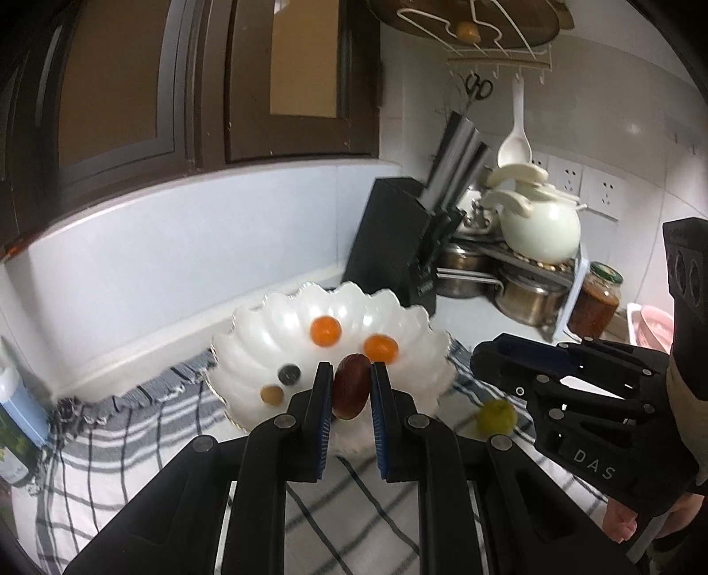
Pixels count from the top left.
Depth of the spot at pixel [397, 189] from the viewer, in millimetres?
Roughly 350 millimetres.
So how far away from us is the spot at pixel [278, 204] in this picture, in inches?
Approximately 15 inches.
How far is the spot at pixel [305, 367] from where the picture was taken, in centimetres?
Somewhere near 35 centimetres.
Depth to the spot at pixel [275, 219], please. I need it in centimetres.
About 40 centimetres from the camera.
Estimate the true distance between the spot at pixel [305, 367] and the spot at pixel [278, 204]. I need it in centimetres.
I get 25 centimetres.
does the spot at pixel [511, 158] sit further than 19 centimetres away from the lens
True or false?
true
